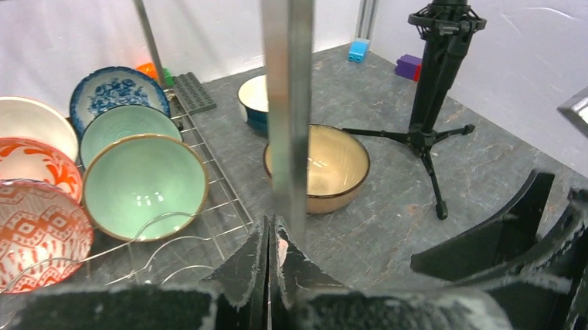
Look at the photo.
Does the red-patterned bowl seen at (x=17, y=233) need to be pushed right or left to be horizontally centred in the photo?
right

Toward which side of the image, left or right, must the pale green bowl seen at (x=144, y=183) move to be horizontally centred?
right

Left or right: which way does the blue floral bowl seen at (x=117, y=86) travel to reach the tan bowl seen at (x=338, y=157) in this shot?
right

